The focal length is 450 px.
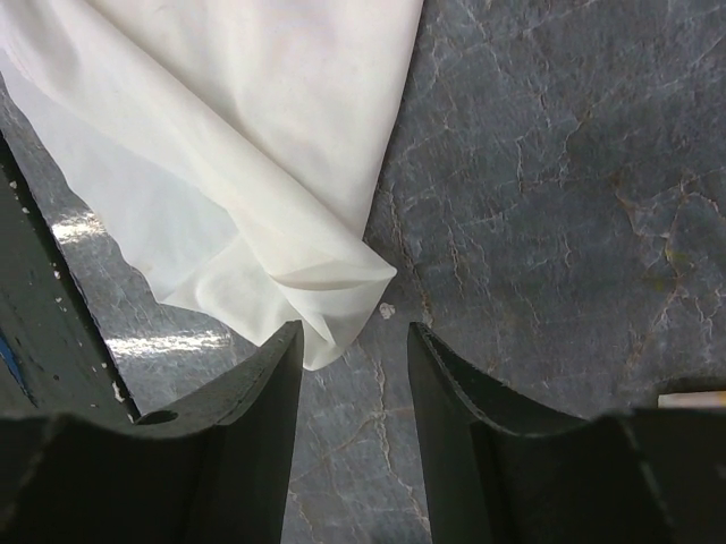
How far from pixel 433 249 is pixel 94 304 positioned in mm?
167

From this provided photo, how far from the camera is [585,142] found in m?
0.139

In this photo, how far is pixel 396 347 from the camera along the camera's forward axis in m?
0.189

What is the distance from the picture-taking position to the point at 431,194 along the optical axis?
15.7 cm

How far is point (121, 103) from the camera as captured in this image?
0.166 metres

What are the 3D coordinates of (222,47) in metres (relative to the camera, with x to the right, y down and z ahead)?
(-0.047, -0.077, 0.149)

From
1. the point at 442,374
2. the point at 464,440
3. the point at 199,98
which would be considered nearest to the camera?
the point at 464,440

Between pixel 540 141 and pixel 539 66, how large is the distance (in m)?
0.022

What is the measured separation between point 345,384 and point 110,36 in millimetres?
165

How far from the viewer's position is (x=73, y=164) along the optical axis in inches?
7.22

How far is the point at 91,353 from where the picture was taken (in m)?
0.231

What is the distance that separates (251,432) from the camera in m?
0.078

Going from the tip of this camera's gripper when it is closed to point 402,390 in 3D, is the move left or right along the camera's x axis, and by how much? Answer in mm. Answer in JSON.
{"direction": "right", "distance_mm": 20}

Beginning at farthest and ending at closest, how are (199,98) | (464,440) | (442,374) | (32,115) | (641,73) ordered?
(32,115) > (199,98) > (641,73) > (442,374) > (464,440)

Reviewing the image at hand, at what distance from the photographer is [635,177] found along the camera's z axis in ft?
0.462

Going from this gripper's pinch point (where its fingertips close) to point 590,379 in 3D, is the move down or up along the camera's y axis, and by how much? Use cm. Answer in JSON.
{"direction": "down", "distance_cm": 2.2}

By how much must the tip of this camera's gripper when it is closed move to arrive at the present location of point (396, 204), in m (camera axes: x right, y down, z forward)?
(0.015, -0.046, 0.013)

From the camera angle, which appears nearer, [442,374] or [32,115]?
[442,374]

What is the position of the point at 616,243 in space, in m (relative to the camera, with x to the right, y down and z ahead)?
(0.088, -0.010, 0.151)

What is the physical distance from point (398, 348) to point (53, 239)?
0.546ft

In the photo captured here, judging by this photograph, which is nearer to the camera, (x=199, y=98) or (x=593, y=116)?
(x=593, y=116)

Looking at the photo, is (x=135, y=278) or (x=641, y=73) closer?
(x=641, y=73)

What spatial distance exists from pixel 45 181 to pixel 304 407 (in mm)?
154

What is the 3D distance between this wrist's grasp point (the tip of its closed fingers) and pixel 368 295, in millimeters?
17

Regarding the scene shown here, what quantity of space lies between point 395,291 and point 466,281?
28 millimetres

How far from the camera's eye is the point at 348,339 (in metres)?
0.171

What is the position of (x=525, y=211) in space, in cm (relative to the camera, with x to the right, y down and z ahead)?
(5.7, -2.1, 15.3)
